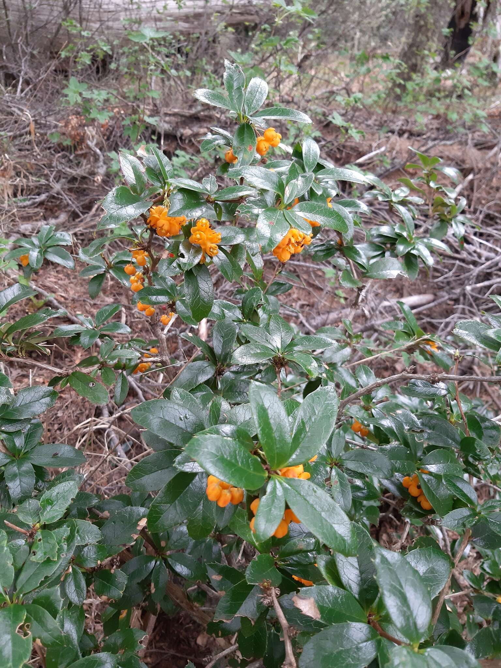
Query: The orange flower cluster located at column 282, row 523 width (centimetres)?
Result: 3.1 cm
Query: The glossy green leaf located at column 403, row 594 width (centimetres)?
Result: 2.6 cm
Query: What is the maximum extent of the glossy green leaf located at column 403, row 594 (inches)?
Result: 2.2 in
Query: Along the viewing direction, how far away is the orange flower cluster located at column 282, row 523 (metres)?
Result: 0.316 m
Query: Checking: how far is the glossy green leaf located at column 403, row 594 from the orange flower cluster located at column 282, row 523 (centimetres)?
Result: 8.0 cm
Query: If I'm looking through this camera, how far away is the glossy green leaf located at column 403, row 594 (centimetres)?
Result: 28.7 cm
